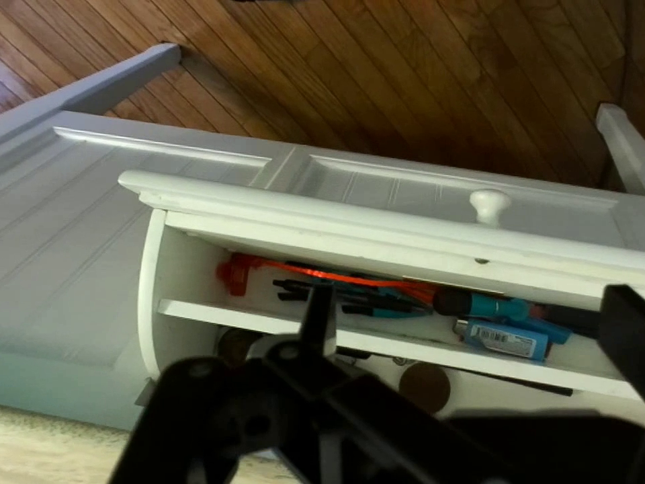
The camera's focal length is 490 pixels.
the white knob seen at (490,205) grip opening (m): 0.023
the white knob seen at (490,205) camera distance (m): 0.338
